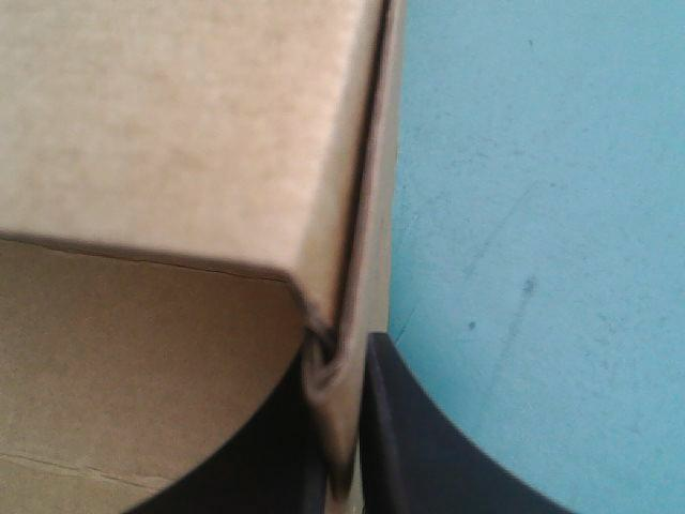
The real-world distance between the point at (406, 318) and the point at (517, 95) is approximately 0.145 m.
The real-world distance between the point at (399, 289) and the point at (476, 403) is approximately 0.071 m.
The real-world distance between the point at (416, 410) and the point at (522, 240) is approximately 0.225 m.
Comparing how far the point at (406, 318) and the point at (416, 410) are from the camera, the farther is the point at (406, 318).
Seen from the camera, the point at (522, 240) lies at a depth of 0.292 m.
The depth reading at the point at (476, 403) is 0.278 m.
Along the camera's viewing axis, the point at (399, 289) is 0.294 m out.
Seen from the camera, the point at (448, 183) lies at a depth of 0.303 m.
